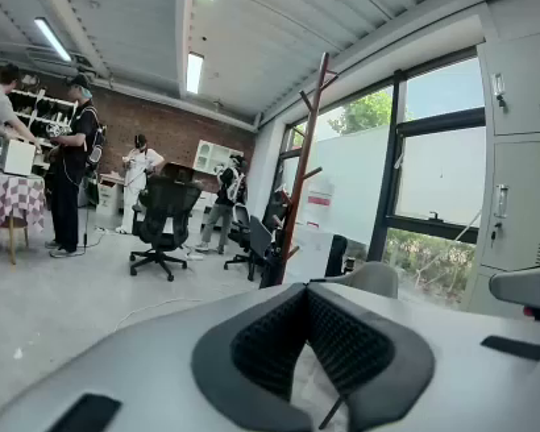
Tell me the distance between the camera and the spot at x=142, y=235. Answer in a sentence.
The range from the camera to the spot at x=142, y=235 is 6.0 feet.

how far away is the spot at x=138, y=173 from the camera in this shot
Answer in a sentence.
From the viewpoint of this photo, the spot at x=138, y=173 is 9.0 feet away.

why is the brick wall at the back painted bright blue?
it isn't blue, the brick wall is a reddish brown.

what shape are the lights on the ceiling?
long thin rectangles

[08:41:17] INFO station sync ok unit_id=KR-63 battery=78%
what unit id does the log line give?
the unit id in the log is KR-63.

Find the distance between the coat stand at x=303, y=161 and the camera. Answer in a sentence.
The coat stand at x=303, y=161 appears at a camera distance of 2.4 feet.

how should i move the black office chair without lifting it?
hold it by the backrest and roll it slowly on its casters, watching for cables on the floor.

